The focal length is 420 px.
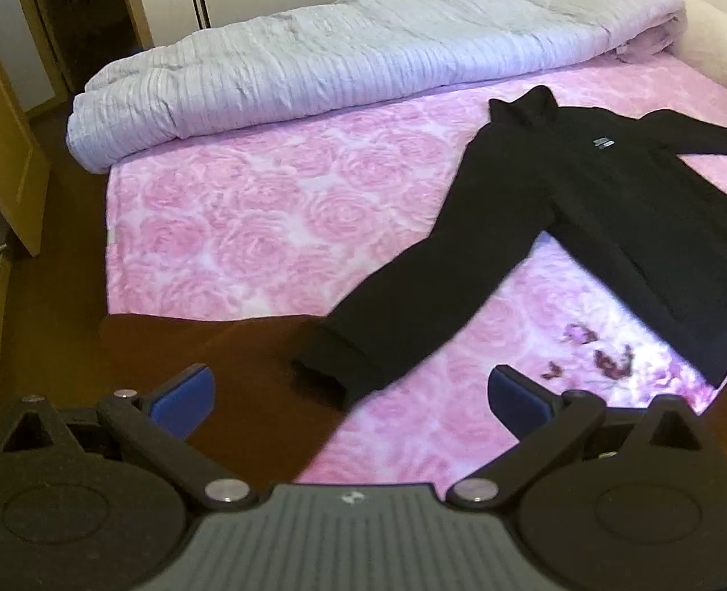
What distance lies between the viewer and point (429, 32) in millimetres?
911

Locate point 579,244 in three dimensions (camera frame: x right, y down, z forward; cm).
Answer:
(32.4, -7.5, 57.8)

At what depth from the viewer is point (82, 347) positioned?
113.2 cm

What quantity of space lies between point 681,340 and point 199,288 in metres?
0.69

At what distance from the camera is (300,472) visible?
0.41m

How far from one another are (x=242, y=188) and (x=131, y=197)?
22.4 centimetres

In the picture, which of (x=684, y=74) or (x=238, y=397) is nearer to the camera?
(x=238, y=397)

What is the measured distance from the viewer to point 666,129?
2.527ft

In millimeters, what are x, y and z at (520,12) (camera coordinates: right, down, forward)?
(496, -882, 1054)

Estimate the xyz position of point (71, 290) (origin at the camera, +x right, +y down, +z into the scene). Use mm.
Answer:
(-1041, -12, 1263)

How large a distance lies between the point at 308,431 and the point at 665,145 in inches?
36.55

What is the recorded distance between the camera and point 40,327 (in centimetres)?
117.7

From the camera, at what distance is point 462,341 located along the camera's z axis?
501 millimetres

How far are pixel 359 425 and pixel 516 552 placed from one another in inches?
15.88

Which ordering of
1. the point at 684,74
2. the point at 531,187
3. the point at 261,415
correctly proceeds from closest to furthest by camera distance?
the point at 261,415
the point at 531,187
the point at 684,74

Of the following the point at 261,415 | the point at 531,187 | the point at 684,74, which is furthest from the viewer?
the point at 684,74

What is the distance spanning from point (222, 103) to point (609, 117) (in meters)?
0.85

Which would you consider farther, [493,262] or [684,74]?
[684,74]

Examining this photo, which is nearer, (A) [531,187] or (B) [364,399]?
(B) [364,399]

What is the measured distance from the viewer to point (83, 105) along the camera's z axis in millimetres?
722

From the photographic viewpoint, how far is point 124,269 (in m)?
0.59

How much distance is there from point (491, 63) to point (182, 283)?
0.85m

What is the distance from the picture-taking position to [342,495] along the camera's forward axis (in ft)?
0.21
